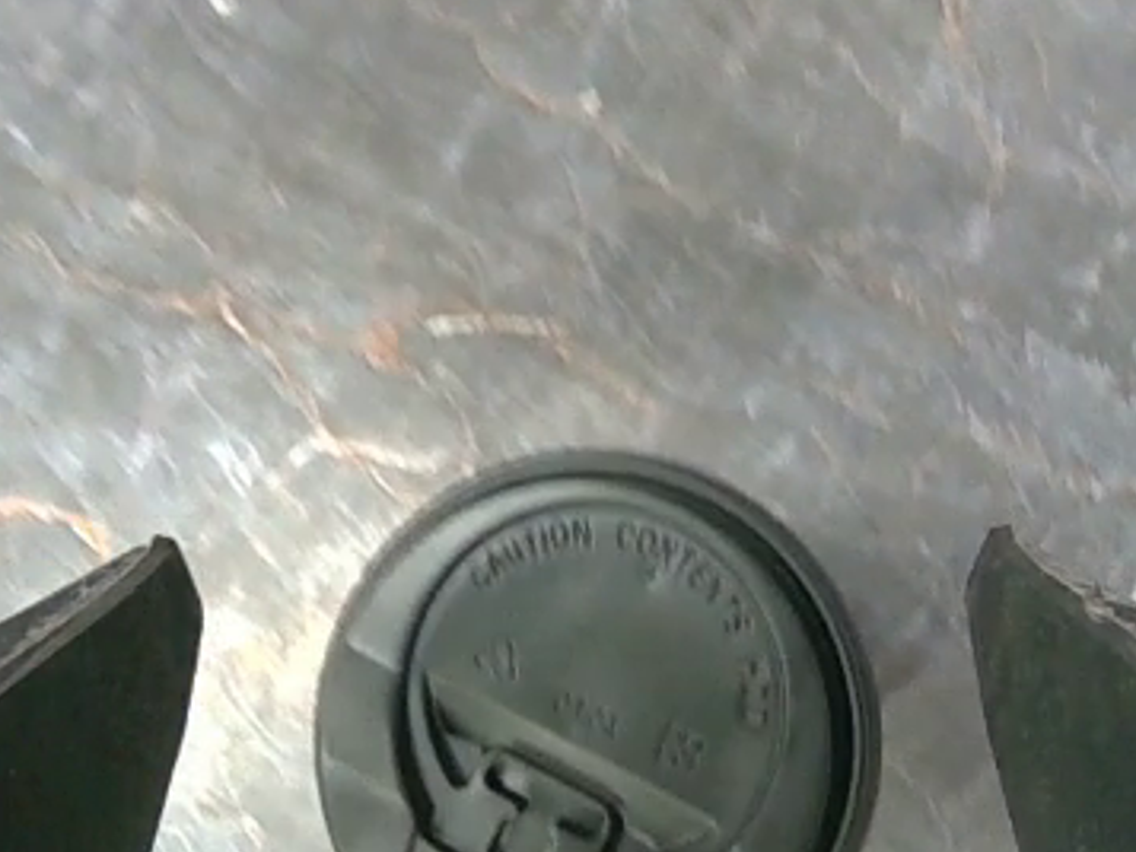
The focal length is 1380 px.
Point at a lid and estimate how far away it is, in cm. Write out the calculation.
Pixel: (596, 685)
Edges: (319, 742), (876, 742)
Apparent span = 876 − 319 = 557 px
True span ≈ 8.3 cm
Depth = focal length × true span / apparent span = 1380 × 8.3 / 557 = 20.6 cm
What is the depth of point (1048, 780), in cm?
12.7
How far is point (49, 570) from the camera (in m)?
0.34
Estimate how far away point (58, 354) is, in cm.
35.4
